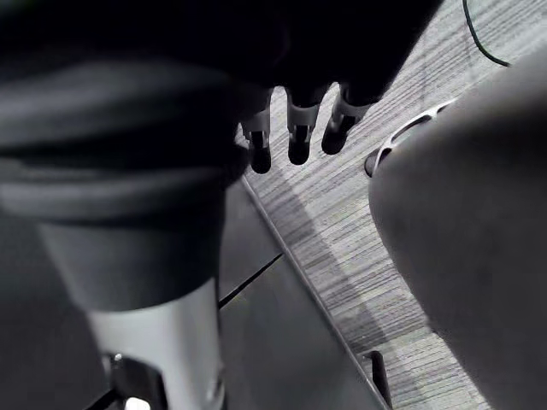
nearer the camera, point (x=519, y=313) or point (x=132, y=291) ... Point (x=132, y=291)
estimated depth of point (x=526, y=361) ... 12.0cm
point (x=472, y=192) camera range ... 13.5cm
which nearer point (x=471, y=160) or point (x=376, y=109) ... Point (x=471, y=160)
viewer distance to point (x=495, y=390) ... 14.6cm
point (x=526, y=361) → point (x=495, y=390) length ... 4.3cm
